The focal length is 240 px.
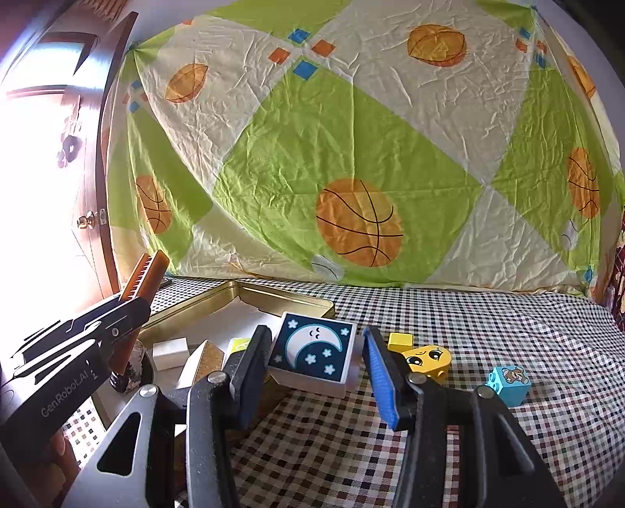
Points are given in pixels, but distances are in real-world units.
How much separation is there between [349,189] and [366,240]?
0.093 m

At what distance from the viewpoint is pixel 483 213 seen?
0.341 m

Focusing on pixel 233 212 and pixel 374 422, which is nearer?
pixel 374 422

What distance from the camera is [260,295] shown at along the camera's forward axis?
1.212 feet

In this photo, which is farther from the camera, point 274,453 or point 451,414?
point 274,453

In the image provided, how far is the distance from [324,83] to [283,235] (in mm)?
304

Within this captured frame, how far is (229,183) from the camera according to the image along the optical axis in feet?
1.450

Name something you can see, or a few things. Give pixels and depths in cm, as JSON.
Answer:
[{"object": "moon block", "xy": [312, 352], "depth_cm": 10.3}, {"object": "checkered tablecloth", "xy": [468, 321], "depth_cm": 31.1}]

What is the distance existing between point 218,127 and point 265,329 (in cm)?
46.9

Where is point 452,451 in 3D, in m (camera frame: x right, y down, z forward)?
(0.110, 0.146, 0.126)

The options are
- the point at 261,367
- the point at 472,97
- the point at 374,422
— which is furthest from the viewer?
the point at 472,97

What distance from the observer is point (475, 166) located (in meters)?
0.321

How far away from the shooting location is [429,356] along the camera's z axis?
209 mm

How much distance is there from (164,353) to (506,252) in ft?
1.848

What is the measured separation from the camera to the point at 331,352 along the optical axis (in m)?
0.102

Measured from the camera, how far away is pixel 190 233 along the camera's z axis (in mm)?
511

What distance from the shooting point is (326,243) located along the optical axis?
0.434m

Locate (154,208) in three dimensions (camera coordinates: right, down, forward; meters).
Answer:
(-0.409, -0.154, 0.501)
